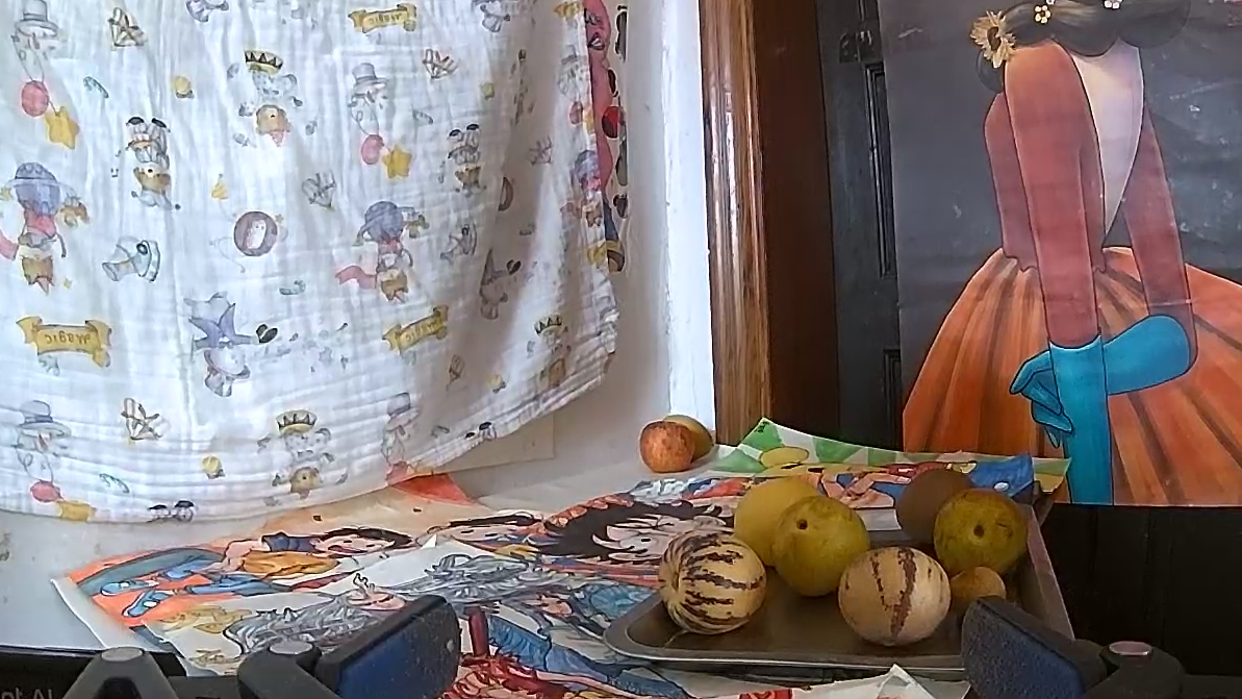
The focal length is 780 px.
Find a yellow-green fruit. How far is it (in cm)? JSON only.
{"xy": [819, 535], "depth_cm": 40.0}
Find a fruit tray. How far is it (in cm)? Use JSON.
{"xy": [803, 625], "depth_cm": 37.3}
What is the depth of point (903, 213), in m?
1.065
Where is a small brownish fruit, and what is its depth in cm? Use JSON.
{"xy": [895, 592], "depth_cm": 32.1}
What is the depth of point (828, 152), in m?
1.113
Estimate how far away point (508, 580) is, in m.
0.461
